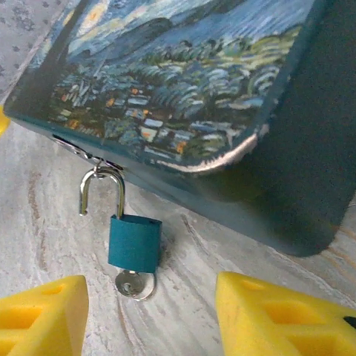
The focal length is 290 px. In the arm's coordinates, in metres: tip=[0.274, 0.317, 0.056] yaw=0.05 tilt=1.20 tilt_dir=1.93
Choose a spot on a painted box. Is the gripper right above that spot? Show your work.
Painted box: at (193, 89)
Going straight down, the gripper lands at: (212, 309)
Error right in the picture ≈ 0.042 m, ignoring height (the point only appears left of the landing spot because of the viewpoint)
Error up in the picture ≈ 0.029 m
Picture right, in the arm's axes = (cos(yaw), sin(yaw)) = (cos(0.05), sin(0.05)) = (0.999, 0.050)
Picture up, in the arm's axes = (-sin(yaw), cos(yaw)) = (-0.050, 0.999)
Move = error right × picture right + error up × picture up = 0.042 × (0.999, 0.050) + 0.029 × (-0.050, 0.999) = (0.041, 0.031) m
New position = tip + move = (0.274, 0.317) + (0.041, 0.031) = (0.315, 0.348) m
Length of the move = √(0.041² + 0.031²) = 0.051 m
Lined up (within 0.02 m)? 0.051 ≥ 0.02, so no
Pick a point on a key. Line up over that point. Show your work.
Key: at (133, 284)
Going straight down, the gripper lands at: (212, 309)
Error right in the picture ≈ -0.039 m
Error up in the picture ≈ 0.017 m
Picture right, in the arm's axes = (cos(yaw), sin(yaw)) = (cos(0.05), sin(0.05)) = (0.999, 0.050)
Picture up, in the arm's axes = (-sin(yaw), cos(yaw)) = (-0.050, 0.999)
Move = error right × picture right + error up × picture up = -0.039 × (0.999, 0.050) + 0.017 × (-0.050, 0.999) = (-0.040, 0.015) m
New position = tip + move = (0.274, 0.317) + (-0.040, 0.015) = (0.234, 0.332) m
Length of the move = √((-0.040)² + 0.015²) = 0.043 m
Lined up to begin with (within 0.02 m)? 0.043 ≥ 0.02, so no
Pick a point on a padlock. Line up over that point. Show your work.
Padlock: at (135, 243)
Going straight down, the gripper lands at: (212, 309)
Error right in the picture ≈ -0.021 m
Error up in the picture ≈ 0.027 m
Picture right, in the arm's axes = (cos(yaw), sin(yaw)) = (cos(0.05), sin(0.05)) = (0.999, 0.050)
Picture up, in the arm's axes = (-sin(yaw), cos(yaw)) = (-0.050, 0.999)
Move = error right × picture right + error up × picture up = -0.021 × (0.999, 0.050) + 0.027 × (-0.050, 0.999) = (-0.022, 0.026) m
New position = tip + move = (0.274, 0.317) + (-0.022, 0.026) = (0.252, 0.343) m
Length of the move = √((-0.022)² + 0.026²) = 0.034 m
Lined up to begin with (within 0.02 m)? 0.034 ≥ 0.02, so no
